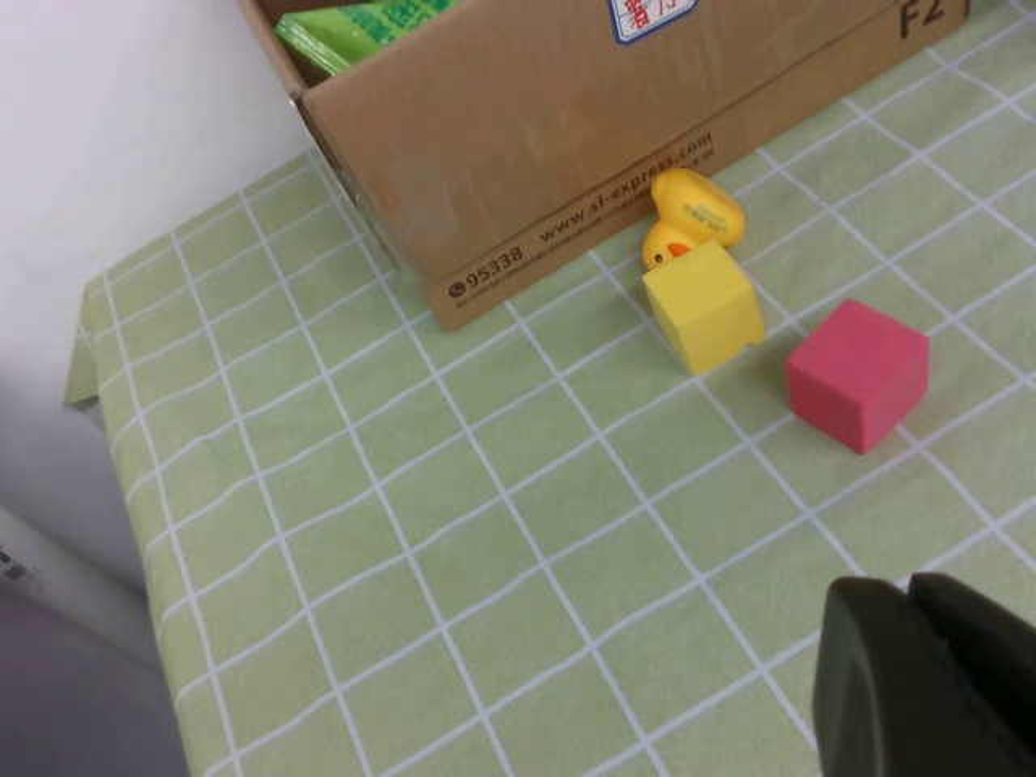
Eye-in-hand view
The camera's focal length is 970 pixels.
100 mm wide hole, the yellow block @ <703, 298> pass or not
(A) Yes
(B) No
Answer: (A)
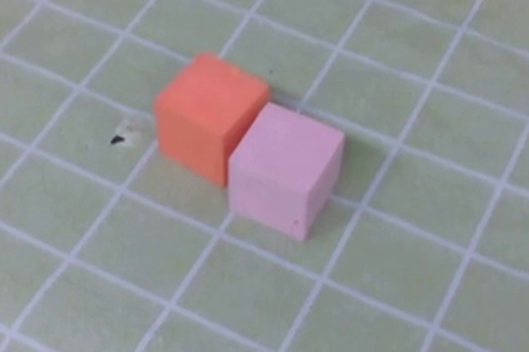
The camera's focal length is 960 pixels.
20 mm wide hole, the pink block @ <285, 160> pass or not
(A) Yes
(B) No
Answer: (B)
